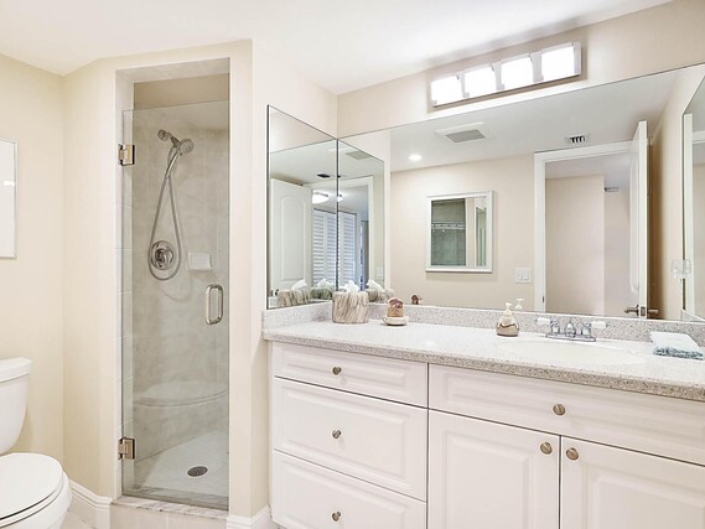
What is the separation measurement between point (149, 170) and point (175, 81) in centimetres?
50

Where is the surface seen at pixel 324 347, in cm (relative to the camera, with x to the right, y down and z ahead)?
(-12, 34, 166)

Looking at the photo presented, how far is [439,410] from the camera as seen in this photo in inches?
55.5

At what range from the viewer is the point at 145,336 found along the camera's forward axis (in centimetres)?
220

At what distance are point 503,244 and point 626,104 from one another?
74 cm

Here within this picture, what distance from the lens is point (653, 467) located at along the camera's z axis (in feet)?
3.59

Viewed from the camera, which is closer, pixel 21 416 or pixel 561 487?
pixel 561 487

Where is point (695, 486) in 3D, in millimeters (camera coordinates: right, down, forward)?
(882, 571, 1048)

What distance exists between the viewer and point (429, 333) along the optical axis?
70.6 inches

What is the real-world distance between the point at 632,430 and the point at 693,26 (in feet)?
4.95

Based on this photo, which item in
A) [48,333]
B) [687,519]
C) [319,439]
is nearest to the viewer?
[687,519]

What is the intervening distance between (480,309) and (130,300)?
1787 mm

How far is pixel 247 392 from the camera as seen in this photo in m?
1.81

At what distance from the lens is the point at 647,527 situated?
3.61 ft

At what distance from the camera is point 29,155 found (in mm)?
2018

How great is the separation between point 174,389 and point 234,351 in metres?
0.81

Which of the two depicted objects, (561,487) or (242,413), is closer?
(561,487)

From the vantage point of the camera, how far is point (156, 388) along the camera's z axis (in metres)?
2.28

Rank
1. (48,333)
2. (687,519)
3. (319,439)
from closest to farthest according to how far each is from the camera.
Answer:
(687,519)
(319,439)
(48,333)

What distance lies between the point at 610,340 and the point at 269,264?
152 centimetres

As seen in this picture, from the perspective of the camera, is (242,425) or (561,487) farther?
(242,425)

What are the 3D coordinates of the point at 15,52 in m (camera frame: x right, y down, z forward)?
(-1.62, -1.02, 1.90)

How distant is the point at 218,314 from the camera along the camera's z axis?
2.15 m
